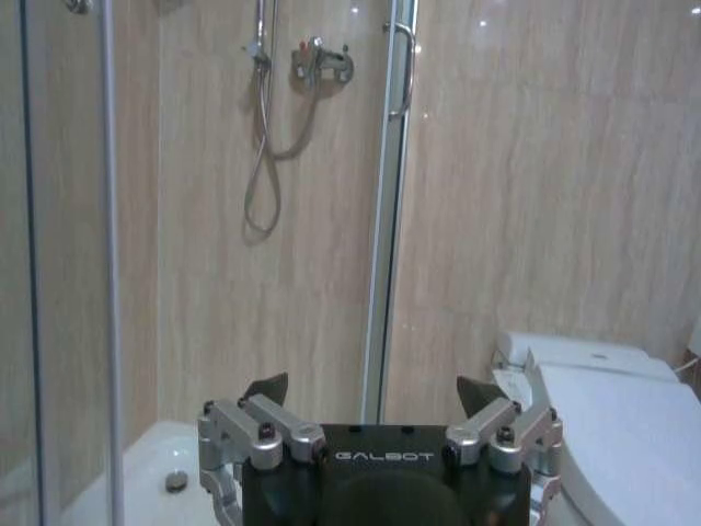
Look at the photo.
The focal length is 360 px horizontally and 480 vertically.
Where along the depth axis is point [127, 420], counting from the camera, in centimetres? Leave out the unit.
118
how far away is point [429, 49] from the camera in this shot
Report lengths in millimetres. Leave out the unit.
1175
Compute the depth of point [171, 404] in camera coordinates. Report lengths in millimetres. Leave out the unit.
1324
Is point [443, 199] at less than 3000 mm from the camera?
Yes.
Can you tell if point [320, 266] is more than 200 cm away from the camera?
No.
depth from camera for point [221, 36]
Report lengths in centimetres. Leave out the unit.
120
